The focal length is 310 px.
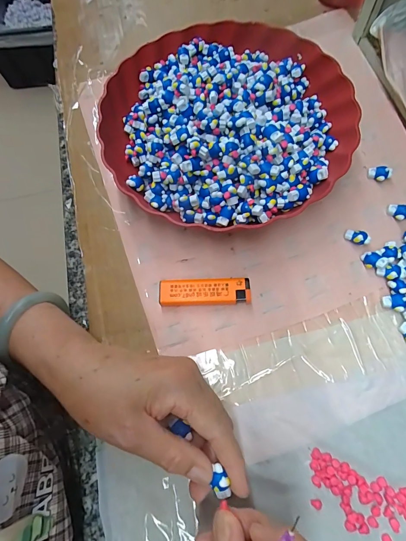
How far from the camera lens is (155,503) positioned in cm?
23.5

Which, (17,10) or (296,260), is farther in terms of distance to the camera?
(17,10)

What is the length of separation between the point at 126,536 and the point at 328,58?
45.9 centimetres

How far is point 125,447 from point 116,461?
0.076 m

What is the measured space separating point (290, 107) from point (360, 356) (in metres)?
0.250

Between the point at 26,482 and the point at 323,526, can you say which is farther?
the point at 323,526

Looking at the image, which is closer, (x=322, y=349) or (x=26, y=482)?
(x=26, y=482)

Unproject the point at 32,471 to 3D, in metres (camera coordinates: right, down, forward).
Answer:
(-0.106, 0.125, 0.194)

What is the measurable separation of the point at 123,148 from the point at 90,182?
2.14 inches

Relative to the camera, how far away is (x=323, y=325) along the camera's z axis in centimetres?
27.5

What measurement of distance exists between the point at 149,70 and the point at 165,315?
26.9cm

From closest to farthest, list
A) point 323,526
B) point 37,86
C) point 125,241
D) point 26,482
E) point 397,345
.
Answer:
1. point 26,482
2. point 323,526
3. point 397,345
4. point 125,241
5. point 37,86

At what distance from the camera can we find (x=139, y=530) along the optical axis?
0.754 feet

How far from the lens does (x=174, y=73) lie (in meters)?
0.332

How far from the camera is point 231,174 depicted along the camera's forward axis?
27.8 centimetres

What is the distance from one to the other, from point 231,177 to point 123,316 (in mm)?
159

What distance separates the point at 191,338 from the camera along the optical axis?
0.276 meters

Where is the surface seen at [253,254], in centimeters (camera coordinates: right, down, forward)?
(4.8, -1.6, 30.1)

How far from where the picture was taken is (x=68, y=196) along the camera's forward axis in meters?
0.343

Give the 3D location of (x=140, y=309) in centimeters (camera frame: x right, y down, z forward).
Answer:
(-5.8, 3.6, 28.9)

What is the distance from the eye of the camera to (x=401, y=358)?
0.863ft

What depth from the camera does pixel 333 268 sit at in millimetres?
295

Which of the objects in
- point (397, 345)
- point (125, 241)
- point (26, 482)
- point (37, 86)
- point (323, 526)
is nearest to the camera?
point (26, 482)
